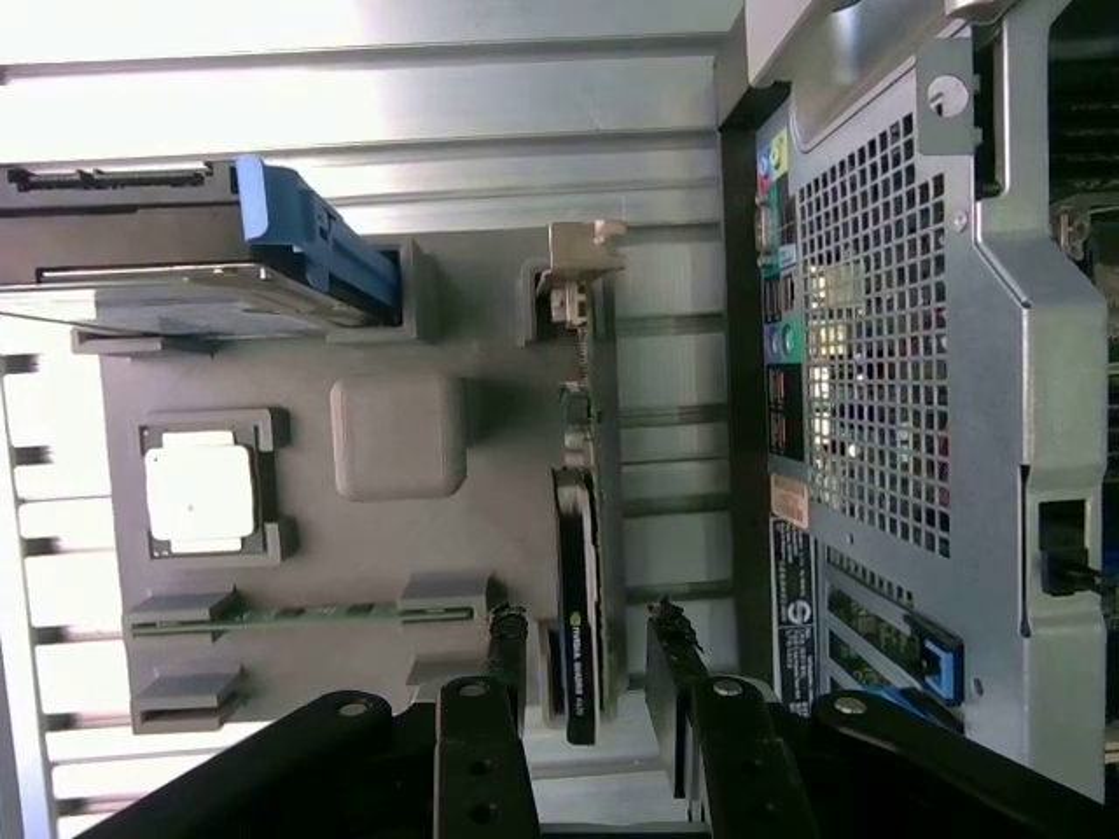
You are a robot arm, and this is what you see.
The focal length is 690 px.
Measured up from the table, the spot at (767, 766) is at 21.9 centimetres.
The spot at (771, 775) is 22.1 centimetres above the table.
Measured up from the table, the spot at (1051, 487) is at 16.9 centimetres.
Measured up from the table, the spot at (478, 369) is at 0.0 centimetres.
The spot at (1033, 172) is 15.6 centimetres above the table.
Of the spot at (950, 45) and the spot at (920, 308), the spot at (920, 308) is lower.
